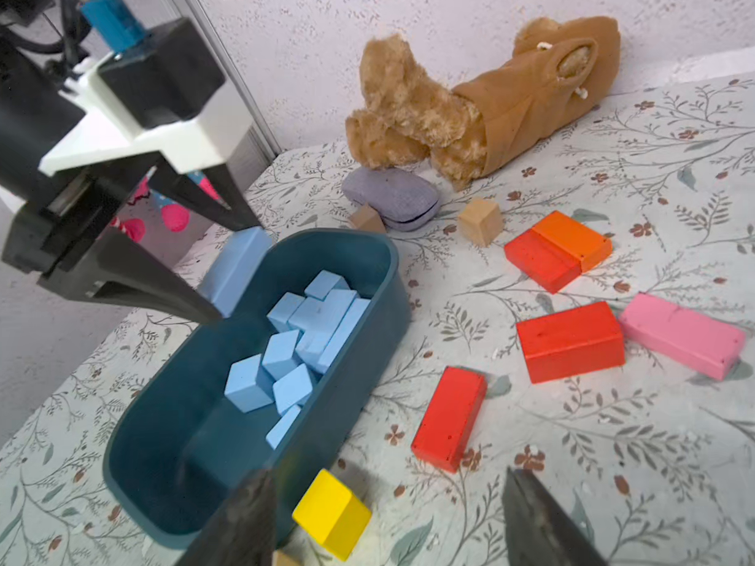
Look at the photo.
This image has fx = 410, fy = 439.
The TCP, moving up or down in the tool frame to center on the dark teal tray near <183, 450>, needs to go 7.9 inches down.
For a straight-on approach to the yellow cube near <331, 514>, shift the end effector 1.4 inches left and 5.6 inches down.
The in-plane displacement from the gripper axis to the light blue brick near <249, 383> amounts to 4.7 inches left and 5.9 inches down.
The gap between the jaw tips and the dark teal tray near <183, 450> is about 12.6 inches.
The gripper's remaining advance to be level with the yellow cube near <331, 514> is 3.5 inches.
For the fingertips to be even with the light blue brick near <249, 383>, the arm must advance 7.8 inches.
